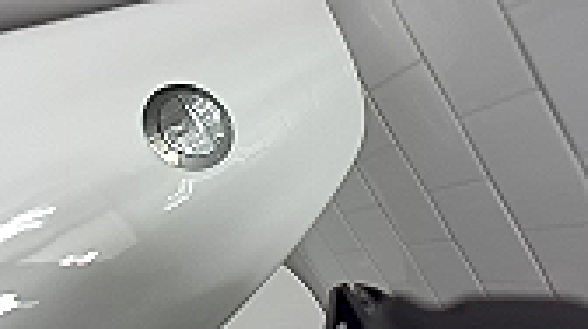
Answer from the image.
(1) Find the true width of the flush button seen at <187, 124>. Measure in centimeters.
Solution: 5.5 cm.
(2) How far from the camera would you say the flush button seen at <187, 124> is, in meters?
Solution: 0.200 m.
